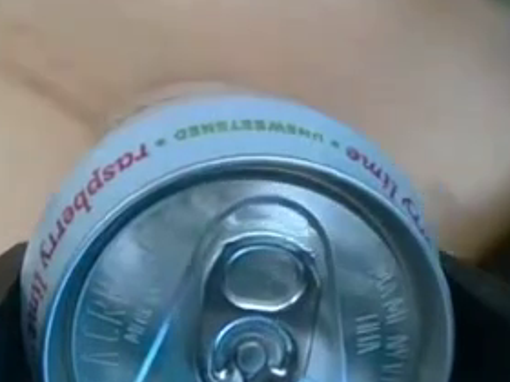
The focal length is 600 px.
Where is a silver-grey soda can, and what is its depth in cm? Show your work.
Location: (237, 299)
Edge pixels: (22, 295), (447, 295)
Span in pixels = 447 − 22 = 425 px
Real span ≈ 5.9 cm
Distance from the camera = focal length × real span / span in pixels = 600 × 5.9 / 425 = 8.3 cm
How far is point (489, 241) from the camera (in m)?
0.221
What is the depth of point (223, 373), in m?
0.081
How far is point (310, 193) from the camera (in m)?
0.079
